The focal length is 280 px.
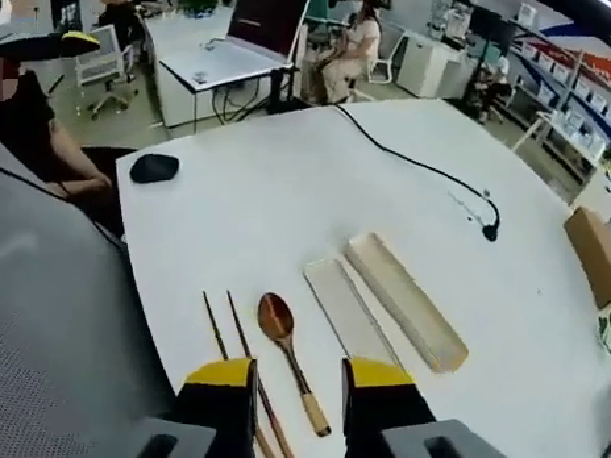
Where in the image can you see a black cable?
(490, 232)

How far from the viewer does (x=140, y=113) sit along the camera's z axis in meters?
2.187

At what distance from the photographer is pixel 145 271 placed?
0.339 meters

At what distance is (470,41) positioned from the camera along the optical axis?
2.935m

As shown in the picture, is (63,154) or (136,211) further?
(63,154)

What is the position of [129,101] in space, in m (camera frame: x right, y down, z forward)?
(-1.869, -1.387, 2.332)

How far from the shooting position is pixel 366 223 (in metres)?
0.454

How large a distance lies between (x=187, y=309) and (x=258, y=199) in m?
0.218

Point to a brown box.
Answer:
(601,257)

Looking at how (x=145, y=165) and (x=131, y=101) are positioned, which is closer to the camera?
(x=145, y=165)

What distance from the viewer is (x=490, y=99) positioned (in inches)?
125.46

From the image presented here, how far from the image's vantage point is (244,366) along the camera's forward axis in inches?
3.75

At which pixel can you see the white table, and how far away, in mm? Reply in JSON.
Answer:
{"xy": [253, 212], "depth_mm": 437}

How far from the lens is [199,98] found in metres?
1.987

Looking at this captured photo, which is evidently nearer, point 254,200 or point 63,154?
point 254,200

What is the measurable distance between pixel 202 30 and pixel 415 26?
4630mm

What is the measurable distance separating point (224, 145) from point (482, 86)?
14.412 feet

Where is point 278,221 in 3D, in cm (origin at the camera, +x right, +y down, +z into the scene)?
(-4.2, -1.1, 43.0)

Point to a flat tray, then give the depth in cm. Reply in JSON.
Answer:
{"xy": [345, 309], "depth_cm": 34.5}

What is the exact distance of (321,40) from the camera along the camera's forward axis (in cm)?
212.1

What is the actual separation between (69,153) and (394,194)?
0.955 metres

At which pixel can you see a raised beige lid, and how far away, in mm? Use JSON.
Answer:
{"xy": [408, 302], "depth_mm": 346}

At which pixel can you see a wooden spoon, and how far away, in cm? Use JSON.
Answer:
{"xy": [286, 329], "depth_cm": 30.9}
